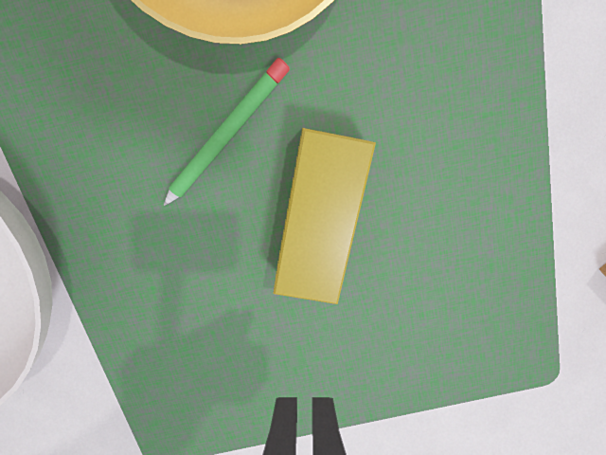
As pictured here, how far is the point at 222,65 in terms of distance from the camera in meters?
0.230

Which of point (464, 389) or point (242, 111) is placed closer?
point (242, 111)

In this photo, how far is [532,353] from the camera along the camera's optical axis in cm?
29.3

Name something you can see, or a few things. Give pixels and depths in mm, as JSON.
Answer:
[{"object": "pen", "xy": [227, 129], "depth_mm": 231}, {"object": "block", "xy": [322, 215], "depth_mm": 218}]

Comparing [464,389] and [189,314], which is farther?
[464,389]

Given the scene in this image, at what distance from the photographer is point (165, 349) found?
0.938 ft

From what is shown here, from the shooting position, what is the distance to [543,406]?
309 millimetres

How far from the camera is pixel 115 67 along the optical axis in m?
0.230

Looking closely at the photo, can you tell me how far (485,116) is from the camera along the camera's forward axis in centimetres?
24.2

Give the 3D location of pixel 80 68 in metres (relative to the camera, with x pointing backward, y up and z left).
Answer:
(-0.229, 0.101, 0.141)

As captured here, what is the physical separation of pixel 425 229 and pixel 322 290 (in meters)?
0.091

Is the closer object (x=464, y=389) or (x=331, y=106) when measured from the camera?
(x=331, y=106)

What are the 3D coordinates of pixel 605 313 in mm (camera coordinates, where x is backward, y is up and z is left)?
(-286, -68, -239)

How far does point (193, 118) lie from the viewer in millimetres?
239

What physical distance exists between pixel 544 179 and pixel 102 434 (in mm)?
404

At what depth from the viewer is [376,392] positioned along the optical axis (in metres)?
0.301

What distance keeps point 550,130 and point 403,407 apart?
240 mm

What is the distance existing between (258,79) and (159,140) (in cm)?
7.7
